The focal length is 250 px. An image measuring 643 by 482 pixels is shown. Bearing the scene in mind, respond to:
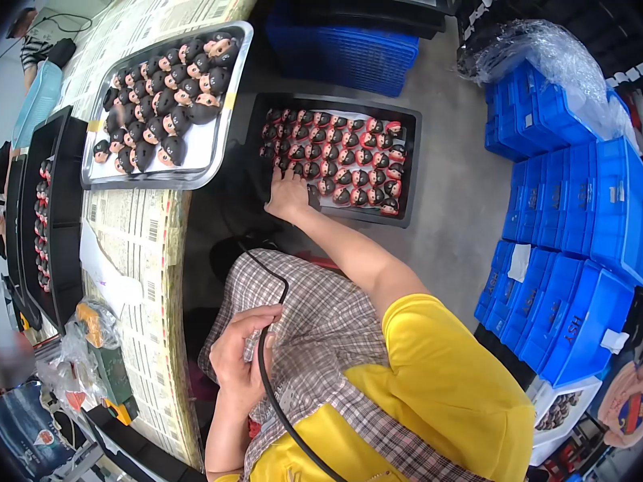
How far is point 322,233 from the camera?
1.441ft

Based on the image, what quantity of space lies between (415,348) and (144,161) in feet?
1.38

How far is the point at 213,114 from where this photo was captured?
0.27 meters

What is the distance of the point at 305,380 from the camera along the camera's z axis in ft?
0.97

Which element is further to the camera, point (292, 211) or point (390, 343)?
point (292, 211)

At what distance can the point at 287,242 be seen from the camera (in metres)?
1.11

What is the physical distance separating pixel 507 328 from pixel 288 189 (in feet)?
3.12

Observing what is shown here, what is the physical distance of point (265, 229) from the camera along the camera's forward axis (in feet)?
3.66

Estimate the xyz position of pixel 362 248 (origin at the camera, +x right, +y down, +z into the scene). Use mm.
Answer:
(64, 12, 384)

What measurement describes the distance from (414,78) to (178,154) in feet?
3.78

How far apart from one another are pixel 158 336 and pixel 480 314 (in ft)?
4.02

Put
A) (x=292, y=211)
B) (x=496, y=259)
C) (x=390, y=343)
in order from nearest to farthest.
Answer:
(x=390, y=343) → (x=292, y=211) → (x=496, y=259)

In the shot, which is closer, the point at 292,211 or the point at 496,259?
the point at 292,211

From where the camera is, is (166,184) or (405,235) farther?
(405,235)

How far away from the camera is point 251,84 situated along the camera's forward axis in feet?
3.59

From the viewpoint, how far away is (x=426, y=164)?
3.265ft

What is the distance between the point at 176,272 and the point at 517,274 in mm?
1088

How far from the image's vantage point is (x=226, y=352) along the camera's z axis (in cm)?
20.8

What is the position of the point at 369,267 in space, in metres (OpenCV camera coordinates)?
(0.073, 0.040, 0.372)

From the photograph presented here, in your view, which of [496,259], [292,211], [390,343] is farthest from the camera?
[496,259]

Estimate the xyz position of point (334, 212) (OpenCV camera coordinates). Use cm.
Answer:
(3.7, -7.8, 68.7)

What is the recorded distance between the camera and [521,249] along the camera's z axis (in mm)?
754

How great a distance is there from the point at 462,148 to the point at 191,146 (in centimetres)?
112.8
